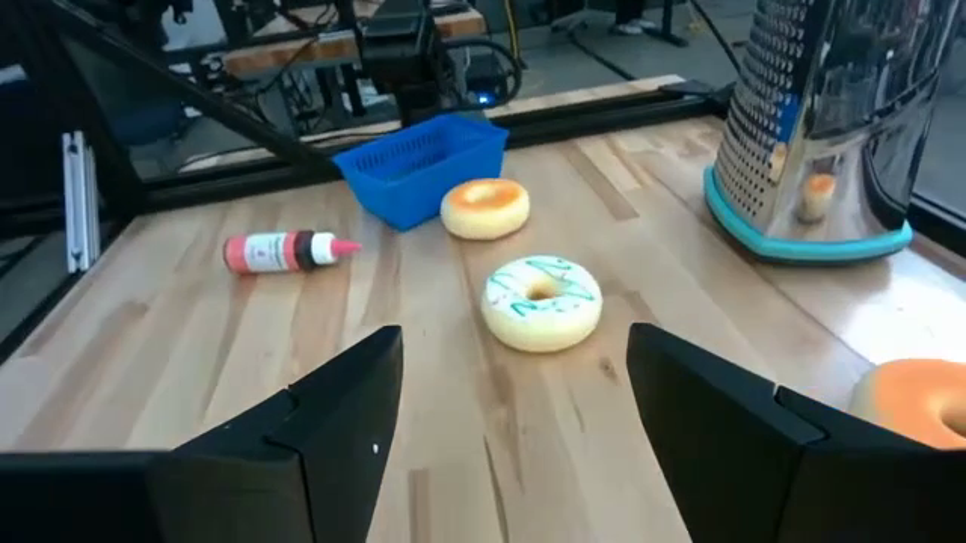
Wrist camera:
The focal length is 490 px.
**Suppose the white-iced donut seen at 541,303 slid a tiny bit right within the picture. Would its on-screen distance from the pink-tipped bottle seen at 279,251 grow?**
Yes

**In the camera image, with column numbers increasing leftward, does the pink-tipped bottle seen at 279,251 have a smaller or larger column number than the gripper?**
Larger

